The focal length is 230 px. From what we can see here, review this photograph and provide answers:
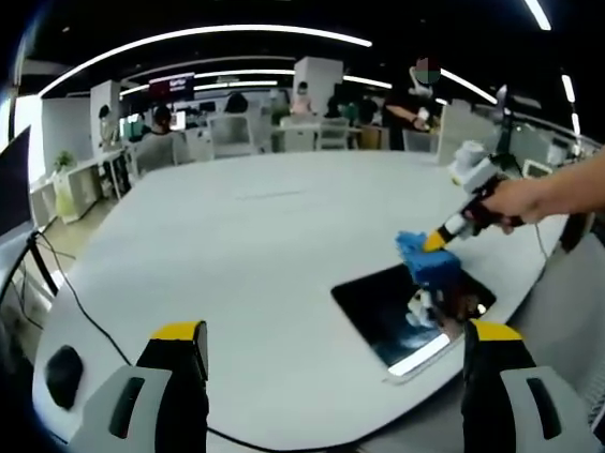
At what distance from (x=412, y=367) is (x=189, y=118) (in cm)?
321.0

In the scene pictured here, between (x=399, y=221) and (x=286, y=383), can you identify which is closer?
(x=286, y=383)

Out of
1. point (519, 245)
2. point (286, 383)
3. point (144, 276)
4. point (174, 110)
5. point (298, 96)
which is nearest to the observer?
point (286, 383)

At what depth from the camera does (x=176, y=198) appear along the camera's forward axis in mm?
633

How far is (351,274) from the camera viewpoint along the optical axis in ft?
1.10

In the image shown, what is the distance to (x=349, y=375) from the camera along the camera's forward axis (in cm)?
19.4

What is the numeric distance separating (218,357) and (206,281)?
136 mm

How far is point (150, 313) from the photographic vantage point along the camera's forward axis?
0.26 m

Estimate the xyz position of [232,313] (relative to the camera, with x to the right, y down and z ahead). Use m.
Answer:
(-0.093, 0.112, 0.271)

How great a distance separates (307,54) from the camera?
2776 mm

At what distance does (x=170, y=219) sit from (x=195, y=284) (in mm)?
282

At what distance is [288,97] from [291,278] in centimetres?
343.1

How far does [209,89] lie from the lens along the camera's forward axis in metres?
2.41

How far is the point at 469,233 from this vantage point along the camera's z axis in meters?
0.28

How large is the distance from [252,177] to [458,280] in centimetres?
71.6

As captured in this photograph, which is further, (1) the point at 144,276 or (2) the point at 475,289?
(1) the point at 144,276

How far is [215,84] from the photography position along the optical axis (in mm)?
2627

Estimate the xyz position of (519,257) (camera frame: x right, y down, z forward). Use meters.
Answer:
(0.487, 0.075, 0.335)

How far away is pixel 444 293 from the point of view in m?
0.28

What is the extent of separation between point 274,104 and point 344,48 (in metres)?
1.49

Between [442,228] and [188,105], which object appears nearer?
[442,228]

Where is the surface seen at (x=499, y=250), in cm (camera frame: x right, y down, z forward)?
(43.8, 5.6, 36.7)

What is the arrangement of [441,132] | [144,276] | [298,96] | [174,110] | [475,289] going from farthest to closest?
[298,96] → [174,110] → [441,132] → [144,276] → [475,289]
